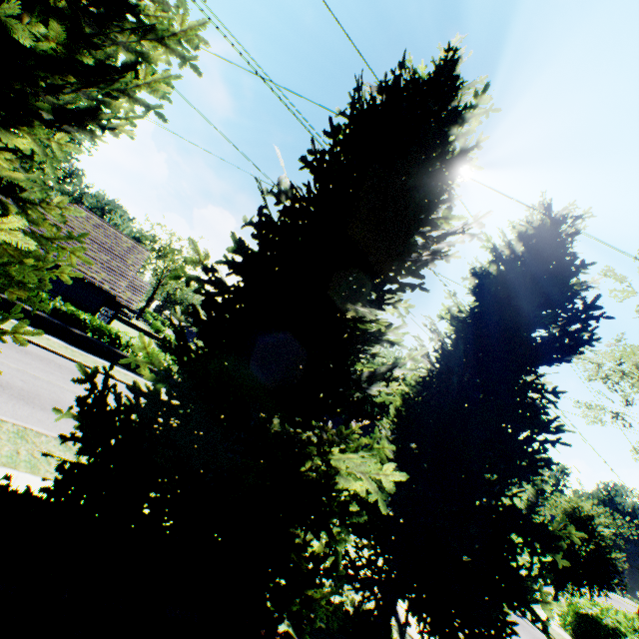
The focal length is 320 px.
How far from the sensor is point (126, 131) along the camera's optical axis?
436 centimetres

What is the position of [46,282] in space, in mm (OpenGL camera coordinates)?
(-3783, 519, -4426)

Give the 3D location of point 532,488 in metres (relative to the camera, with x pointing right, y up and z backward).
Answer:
(47.54, -37.74, -71.25)

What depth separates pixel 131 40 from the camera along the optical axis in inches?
156

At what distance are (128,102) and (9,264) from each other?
2.59m

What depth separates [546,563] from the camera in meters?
15.7

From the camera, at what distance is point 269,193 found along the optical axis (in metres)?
5.88

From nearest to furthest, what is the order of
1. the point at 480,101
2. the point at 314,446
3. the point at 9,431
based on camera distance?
the point at 314,446
the point at 480,101
the point at 9,431

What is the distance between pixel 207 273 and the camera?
5.09 m

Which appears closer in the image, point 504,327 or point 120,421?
point 120,421

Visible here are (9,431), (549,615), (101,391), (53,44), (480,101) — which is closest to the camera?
(53,44)

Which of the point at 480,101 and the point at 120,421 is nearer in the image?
the point at 120,421

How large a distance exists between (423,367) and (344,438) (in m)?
3.78

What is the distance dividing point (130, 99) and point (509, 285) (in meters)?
9.27

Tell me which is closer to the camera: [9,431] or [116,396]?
[116,396]

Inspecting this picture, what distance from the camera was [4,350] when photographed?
37.9 feet

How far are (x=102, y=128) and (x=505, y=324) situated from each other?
326 inches

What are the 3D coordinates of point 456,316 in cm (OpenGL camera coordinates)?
(393, 10, -914)

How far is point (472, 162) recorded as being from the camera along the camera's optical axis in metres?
6.24

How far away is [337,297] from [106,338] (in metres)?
20.7

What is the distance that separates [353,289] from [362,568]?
638 centimetres

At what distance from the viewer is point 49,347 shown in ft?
47.8

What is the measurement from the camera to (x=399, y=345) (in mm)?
4770
